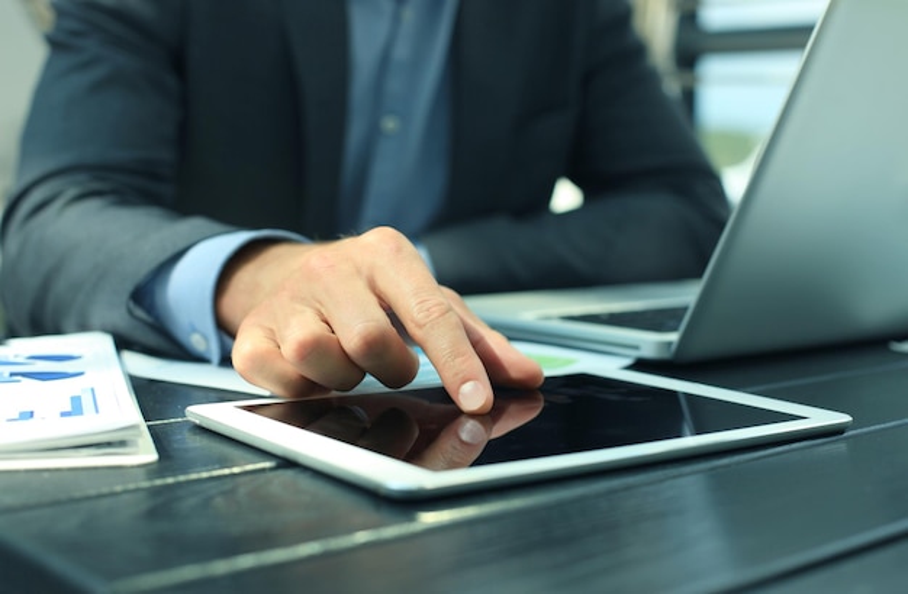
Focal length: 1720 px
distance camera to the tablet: 714 millimeters
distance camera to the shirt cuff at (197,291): 975 millimeters
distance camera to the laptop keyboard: 1027 millimeters
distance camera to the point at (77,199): 1202 millimeters
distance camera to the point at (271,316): 837 millimeters
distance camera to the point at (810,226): 876 millimeters
